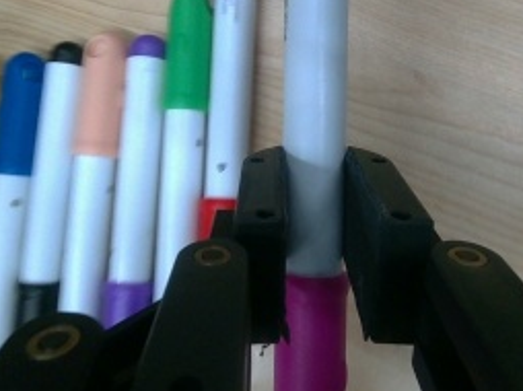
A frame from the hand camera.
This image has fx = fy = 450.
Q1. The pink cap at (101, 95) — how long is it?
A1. It measures roughly 1.8 in.

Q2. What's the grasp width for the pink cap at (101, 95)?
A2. Somewhere near 0.6 in.

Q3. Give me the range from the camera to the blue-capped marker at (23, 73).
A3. The depth is 6.6 in.

